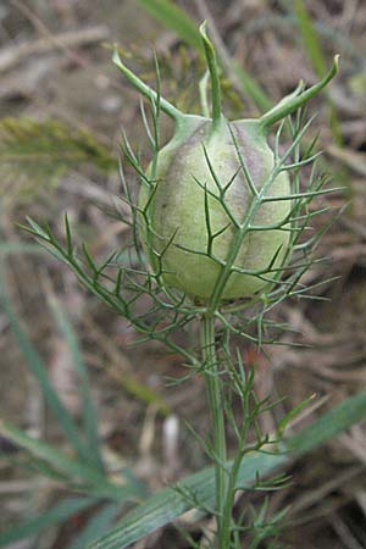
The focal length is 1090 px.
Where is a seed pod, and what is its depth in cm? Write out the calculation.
Location: (217, 197)
Opposite edges: (203, 26), (208, 299)
Size in the image = √((208 − 203)² + (299 − 26)²) = 273 px
Physical size ≈ 4.0 cm
Distance = focal length × physical size ÷ size in the image = 1090 × 4.0 ÷ 273 = 16.0 cm
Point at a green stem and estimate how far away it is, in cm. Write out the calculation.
Location: (215, 416)
Opposite edges: (208, 314), (225, 548)
Size in the image = √((225 − 208)² + (548 − 314)²) = 235 px
Physical size ≈ 3.8 cm
Distance = focal length × physical size ÷ size in the image = 1090 × 3.8 ÷ 235 = 17.6 cm
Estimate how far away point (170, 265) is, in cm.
16.4
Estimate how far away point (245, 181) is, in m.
0.160
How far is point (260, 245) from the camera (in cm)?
16.3
